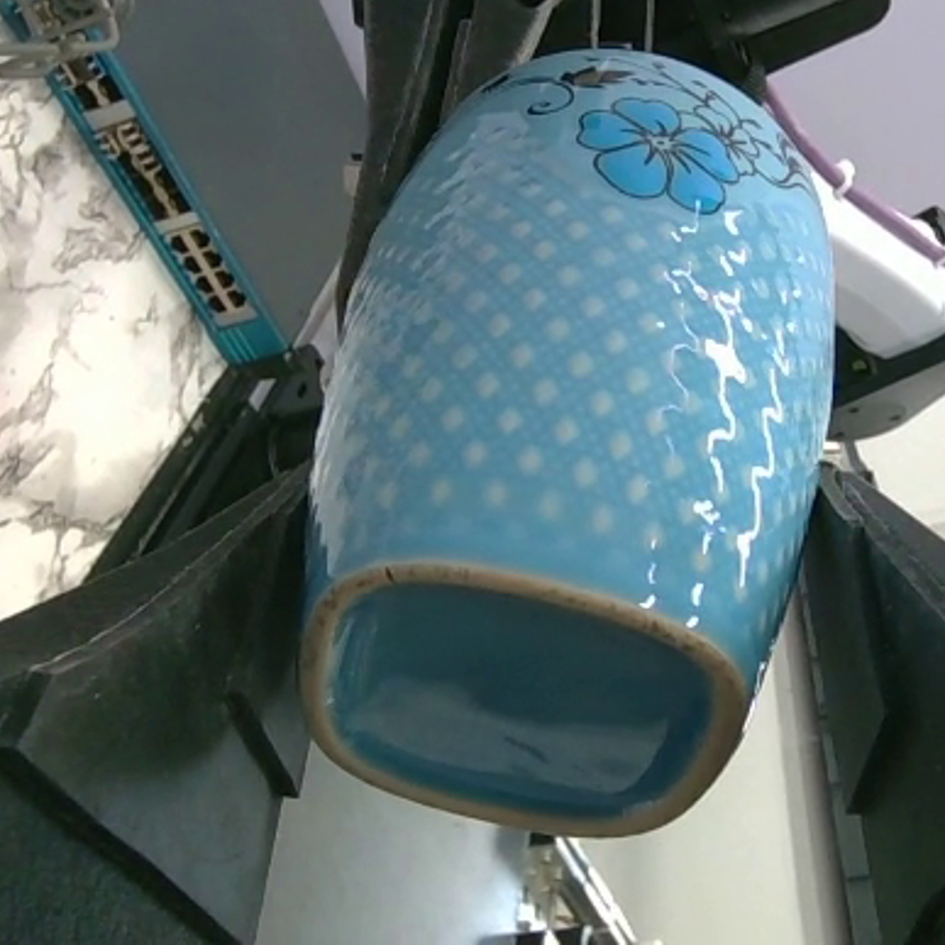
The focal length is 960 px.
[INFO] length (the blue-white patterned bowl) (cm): 11.4
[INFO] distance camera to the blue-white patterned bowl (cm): 10.5
